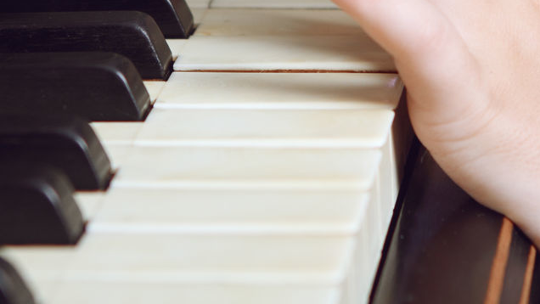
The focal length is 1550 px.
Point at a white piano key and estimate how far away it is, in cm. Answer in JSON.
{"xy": [212, 258], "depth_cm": 26.4}
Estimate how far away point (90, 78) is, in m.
0.30
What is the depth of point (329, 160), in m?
0.28
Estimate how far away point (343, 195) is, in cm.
27.4
